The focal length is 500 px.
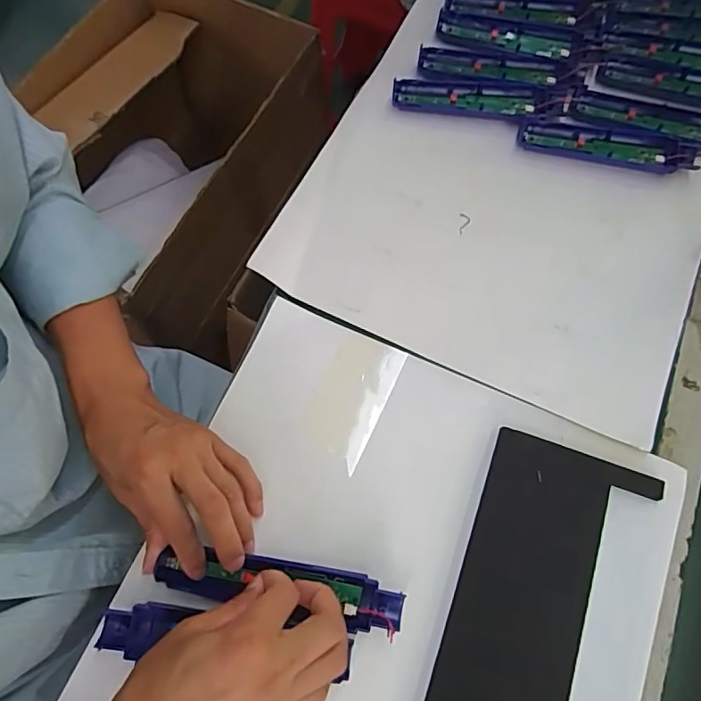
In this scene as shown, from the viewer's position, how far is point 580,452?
0.397 m

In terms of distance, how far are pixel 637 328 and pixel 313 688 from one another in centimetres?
38.0

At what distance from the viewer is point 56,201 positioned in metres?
0.399

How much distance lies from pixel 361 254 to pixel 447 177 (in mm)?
124

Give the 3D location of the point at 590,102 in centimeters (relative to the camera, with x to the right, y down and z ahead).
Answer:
(24.7, -25.4, 53.0)

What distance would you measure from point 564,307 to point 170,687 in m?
0.404

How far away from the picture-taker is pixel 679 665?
0.460 metres

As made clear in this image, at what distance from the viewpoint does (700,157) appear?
1.631 feet

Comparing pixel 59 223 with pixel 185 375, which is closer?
pixel 59 223

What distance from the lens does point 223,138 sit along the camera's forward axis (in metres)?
1.195

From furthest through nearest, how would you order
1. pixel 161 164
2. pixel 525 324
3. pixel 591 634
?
pixel 161 164
pixel 525 324
pixel 591 634

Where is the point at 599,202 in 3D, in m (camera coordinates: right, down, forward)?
(0.238, -0.141, 0.486)

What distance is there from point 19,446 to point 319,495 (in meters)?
0.200

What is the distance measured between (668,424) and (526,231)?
21.1 cm

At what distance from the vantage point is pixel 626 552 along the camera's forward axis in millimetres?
373

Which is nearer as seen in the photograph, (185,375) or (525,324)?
(525,324)

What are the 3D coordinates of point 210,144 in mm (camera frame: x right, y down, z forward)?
(-324, -475, 1210)

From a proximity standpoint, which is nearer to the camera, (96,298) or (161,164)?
(96,298)

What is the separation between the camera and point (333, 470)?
39.1 cm

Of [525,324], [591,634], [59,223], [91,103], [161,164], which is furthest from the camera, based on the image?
[161,164]

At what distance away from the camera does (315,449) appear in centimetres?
39.5

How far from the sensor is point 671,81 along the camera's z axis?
0.550m

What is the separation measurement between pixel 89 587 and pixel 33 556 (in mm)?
55
